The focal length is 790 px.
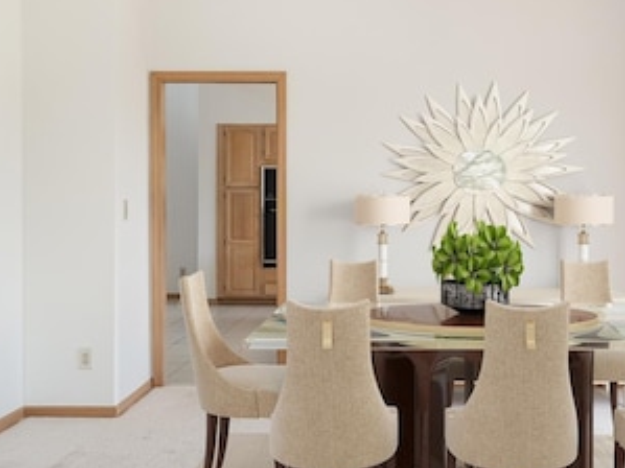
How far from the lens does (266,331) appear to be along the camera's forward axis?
3296 millimetres

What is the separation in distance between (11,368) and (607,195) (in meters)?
3.92

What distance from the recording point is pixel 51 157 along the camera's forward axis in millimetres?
4976

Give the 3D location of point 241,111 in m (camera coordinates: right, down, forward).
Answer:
(-0.84, -1.48, 9.62)

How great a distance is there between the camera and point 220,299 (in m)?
9.79

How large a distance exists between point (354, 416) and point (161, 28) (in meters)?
3.73

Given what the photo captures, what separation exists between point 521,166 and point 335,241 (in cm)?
139

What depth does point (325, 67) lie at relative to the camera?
17.9 ft

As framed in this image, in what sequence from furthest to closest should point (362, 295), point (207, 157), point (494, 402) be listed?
point (207, 157) > point (362, 295) > point (494, 402)

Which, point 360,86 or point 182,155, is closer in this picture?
point 360,86

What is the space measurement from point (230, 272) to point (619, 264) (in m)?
5.39

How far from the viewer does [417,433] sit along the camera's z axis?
10.4 ft

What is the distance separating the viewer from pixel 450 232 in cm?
351

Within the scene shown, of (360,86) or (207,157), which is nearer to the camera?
(360,86)

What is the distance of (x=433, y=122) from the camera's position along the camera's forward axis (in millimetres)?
5406

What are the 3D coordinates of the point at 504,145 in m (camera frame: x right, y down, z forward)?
(1.33, -0.62, 5.36)

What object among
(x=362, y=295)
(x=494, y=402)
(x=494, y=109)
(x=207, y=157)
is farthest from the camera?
(x=207, y=157)

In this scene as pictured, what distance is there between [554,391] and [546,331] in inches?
8.5

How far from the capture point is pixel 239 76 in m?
5.54

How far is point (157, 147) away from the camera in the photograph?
5662 mm

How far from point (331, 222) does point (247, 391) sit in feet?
7.32

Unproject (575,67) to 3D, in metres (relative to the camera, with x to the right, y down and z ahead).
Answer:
(1.82, -1.15, 5.27)
